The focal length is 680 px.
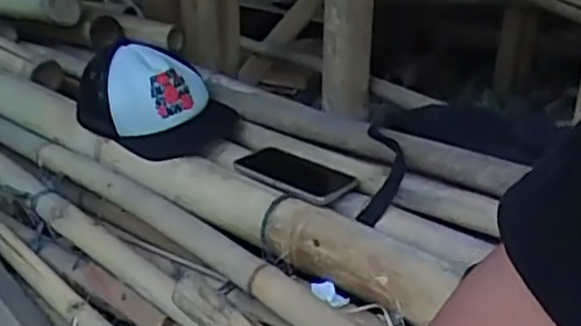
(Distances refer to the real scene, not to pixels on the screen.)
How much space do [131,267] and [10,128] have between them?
0.462 meters

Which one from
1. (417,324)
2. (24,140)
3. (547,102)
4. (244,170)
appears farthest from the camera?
(547,102)

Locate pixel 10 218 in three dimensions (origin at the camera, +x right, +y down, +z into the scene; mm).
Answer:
(-422, 83, 1025)

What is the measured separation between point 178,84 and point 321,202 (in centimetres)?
31.1

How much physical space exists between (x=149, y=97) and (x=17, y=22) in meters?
0.669

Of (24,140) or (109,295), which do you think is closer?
(109,295)

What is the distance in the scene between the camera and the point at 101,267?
34.31 inches

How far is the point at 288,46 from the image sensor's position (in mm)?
1646

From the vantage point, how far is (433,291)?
720 millimetres

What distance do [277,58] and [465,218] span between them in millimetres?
975

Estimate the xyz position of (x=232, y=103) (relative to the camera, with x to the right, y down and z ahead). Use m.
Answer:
(-0.089, -0.092, 1.048)

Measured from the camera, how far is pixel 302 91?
84.35 inches

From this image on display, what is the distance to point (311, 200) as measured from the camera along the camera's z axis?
841 mm

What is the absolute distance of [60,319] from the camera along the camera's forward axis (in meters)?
0.837

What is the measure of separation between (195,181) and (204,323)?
245mm

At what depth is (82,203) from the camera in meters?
1.026

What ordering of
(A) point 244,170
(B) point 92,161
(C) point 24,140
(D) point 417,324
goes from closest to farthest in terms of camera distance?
1. (D) point 417,324
2. (A) point 244,170
3. (B) point 92,161
4. (C) point 24,140

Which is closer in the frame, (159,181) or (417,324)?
(417,324)

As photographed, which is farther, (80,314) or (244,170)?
(244,170)

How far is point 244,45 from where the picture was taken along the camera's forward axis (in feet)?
5.546

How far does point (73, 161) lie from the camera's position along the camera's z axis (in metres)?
1.046

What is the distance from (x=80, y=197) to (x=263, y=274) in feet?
1.328

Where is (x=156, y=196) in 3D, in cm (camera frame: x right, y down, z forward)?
(-18.2, 4.5, 92.3)
